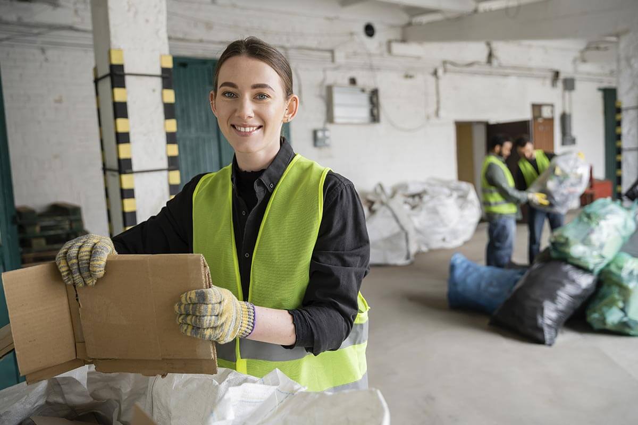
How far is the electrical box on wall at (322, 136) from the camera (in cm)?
743.0
